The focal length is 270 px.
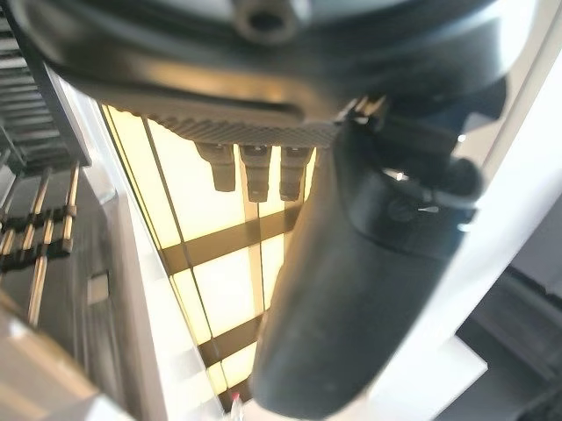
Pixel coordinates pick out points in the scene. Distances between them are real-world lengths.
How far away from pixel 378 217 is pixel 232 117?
0.041 metres

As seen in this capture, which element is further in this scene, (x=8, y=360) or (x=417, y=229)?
(x=8, y=360)

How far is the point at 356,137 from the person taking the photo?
0.058 meters

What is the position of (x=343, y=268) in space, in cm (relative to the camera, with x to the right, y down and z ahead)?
(1.2, 1.2, 6.6)

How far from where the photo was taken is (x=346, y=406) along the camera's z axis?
0.279ft

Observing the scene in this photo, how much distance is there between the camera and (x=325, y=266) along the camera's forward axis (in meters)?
0.068

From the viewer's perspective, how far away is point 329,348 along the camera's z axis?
2.99 inches

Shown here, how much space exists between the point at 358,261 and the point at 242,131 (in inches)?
1.86

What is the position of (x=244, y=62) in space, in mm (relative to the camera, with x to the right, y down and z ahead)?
(-9, -31, 52)

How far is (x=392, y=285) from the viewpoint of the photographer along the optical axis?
64 millimetres

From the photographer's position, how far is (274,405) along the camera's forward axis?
90 mm

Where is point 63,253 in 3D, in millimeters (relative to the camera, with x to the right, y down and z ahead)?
(-228, 32, 265)

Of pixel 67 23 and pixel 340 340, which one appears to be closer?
pixel 67 23

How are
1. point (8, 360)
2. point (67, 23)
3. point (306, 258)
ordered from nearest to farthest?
1. point (67, 23)
2. point (306, 258)
3. point (8, 360)

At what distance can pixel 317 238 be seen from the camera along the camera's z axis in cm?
6.8

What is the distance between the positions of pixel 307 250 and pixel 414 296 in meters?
0.028

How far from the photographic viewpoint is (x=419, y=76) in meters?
0.053

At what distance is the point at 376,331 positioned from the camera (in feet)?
0.231

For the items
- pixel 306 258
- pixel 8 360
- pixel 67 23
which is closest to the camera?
pixel 67 23

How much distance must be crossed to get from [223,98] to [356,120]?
3.0 cm

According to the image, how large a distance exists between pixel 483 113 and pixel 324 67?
0.036 m

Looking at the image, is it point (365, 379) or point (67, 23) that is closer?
point (67, 23)
